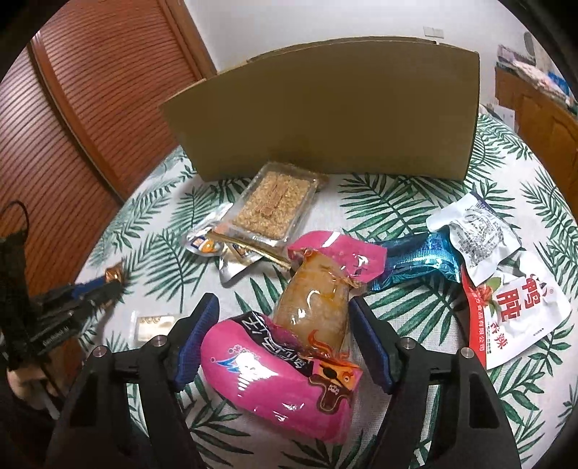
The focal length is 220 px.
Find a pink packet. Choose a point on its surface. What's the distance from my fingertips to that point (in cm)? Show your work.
Where the fingertips would meet: pixel (284, 300), depth ≈ 12.9 cm
Pink packet: pixel (362, 259), depth ≈ 12.3 cm
Forward = object depth - fingertip depth = 12.3 - 12.9 = -0.6 cm
Right of the fingertips ≈ 4.5 cm
Down from the fingertips ≈ -2.5 cm
Straight-line distance = √(forward² + right² + down²) = √((-0.6)² + 4.5² + (-2.5)²) = 5.2 cm
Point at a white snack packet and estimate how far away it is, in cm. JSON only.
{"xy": [468, 228], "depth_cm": 10.8}
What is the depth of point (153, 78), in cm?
64.5
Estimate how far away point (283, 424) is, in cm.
6.3
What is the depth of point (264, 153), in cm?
21.1
